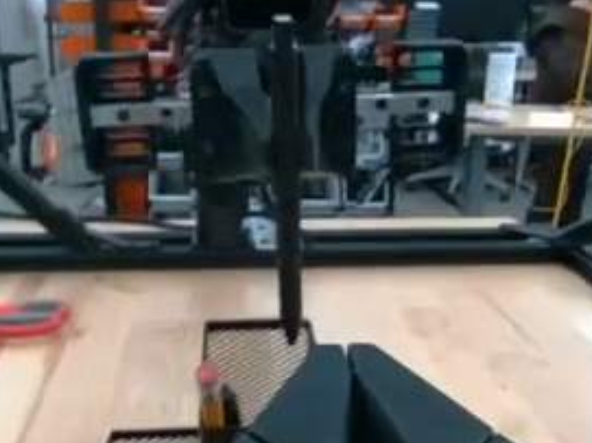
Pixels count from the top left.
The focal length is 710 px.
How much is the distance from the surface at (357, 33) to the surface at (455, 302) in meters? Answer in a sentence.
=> It comes to 1.69 m.
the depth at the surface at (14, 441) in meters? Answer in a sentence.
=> The depth is 0.41 m.
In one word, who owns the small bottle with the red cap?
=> Unknown
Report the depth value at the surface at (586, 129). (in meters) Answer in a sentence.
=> The depth is 2.34 m.
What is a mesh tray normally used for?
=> It is normally used for holding and organizing small items.
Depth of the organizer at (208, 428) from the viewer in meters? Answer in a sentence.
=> It's about 0.26 m away.
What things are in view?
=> A wooden table with black mesh trays, a small bottle with a red cap, a red and grey object, dark gripper fingers, and a black frame, with shelves and a desk behind.
